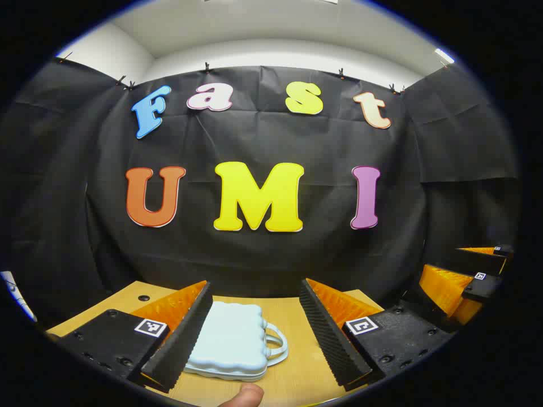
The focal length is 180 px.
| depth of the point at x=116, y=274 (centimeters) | 57 |
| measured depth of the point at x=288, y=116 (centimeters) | 69 |
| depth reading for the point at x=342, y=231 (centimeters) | 68 |
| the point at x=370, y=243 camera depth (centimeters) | 69 |
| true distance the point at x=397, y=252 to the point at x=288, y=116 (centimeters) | 85 |
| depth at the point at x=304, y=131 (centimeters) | 69 |
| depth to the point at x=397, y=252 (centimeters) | 65 |
